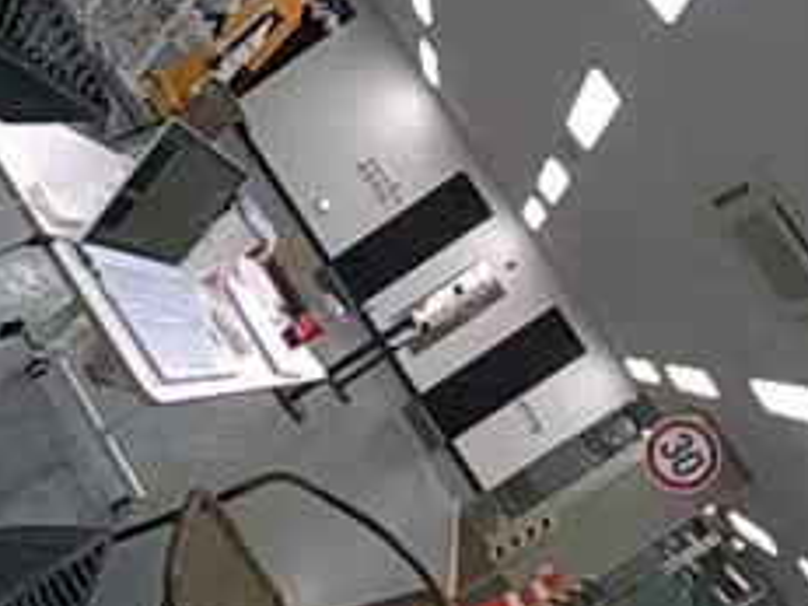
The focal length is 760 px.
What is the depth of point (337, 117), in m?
9.160
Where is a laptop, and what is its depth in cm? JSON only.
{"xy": [176, 190], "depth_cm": 124.7}
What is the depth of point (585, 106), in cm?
523.5
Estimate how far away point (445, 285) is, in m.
9.532
